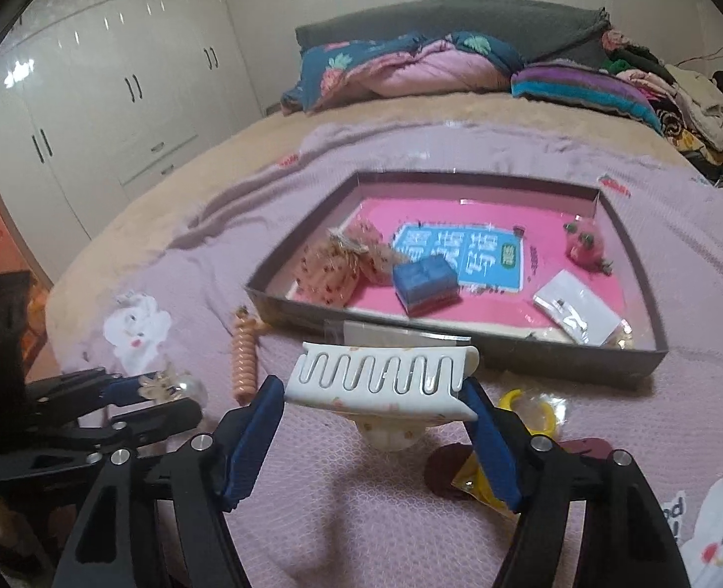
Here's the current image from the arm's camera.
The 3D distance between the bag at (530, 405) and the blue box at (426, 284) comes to 4.3 inches.
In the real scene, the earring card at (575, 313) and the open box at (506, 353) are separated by 2.9 inches, point to point.
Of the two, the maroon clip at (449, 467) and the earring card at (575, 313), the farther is the earring card.
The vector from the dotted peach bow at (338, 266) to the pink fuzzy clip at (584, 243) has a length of 8.2 inches.
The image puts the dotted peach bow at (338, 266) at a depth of 9.4 inches.
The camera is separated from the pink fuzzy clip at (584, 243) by 8.0 inches.
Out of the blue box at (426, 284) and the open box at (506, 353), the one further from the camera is the blue box.
